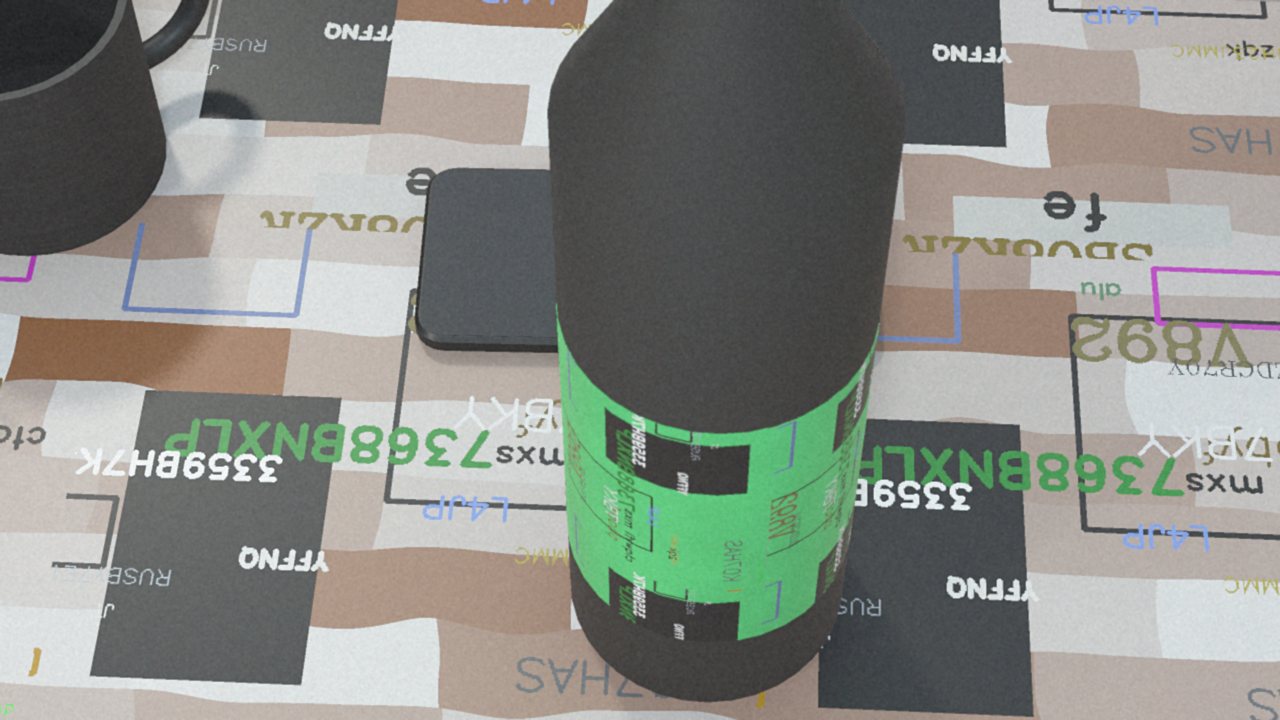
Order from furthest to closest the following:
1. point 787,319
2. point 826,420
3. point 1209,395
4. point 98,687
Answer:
1. point 1209,395
2. point 98,687
3. point 826,420
4. point 787,319

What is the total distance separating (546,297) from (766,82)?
298mm

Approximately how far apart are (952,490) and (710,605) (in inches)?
5.12

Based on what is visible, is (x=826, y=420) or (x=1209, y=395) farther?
(x=1209, y=395)

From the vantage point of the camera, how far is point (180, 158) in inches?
35.09

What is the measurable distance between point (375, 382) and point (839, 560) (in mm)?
186

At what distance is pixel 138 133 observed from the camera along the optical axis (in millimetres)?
856

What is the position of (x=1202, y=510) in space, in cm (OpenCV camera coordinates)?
(18.5, 5.0, 80.6)

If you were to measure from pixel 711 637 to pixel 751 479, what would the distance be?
0.09 meters

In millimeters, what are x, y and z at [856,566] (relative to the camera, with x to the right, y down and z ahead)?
(70, 67, 794)

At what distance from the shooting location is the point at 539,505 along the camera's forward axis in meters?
0.81

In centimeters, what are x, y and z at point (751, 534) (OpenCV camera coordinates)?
(3.1, 4.9, 68.4)

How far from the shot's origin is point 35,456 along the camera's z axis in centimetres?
81.9

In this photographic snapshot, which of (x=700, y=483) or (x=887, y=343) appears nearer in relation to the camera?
(x=700, y=483)

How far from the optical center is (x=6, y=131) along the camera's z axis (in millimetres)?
811

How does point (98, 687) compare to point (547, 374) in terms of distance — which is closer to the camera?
point (98, 687)

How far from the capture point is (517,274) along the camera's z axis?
85.1 cm

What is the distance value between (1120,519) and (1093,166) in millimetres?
149

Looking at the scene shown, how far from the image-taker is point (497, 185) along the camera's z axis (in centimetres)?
87.4

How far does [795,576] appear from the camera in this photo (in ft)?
2.35

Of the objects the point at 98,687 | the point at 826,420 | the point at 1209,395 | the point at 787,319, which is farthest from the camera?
the point at 1209,395

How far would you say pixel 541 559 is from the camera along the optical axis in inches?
31.33

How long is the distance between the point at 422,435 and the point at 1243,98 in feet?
1.09
